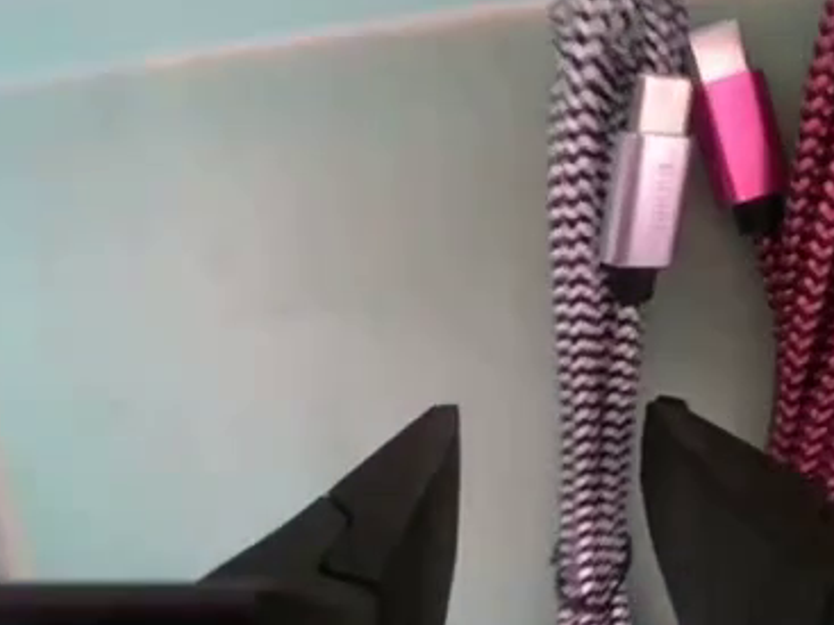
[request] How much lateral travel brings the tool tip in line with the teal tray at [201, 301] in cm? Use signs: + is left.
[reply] 7.0
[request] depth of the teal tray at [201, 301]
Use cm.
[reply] 16.0
